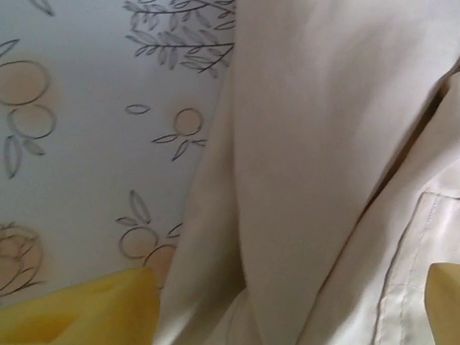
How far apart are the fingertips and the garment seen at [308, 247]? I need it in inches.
roughly 0.4 in

